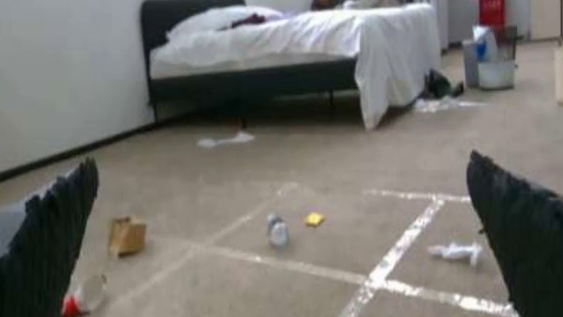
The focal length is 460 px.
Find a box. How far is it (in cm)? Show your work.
Pixel: (125, 235)
Edges: (110, 235), (145, 239)
Size in pixels = sqrt((145 - 110)**2 + (239 - 235)**2) = 35 px
Physical size ~ 12.8 cm
Depth = focal length * physical size / size in pixels = 460 * 12.8 / 35 = 168.2 cm
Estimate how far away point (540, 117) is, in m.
2.437
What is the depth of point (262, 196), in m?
1.929
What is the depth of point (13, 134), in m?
3.001
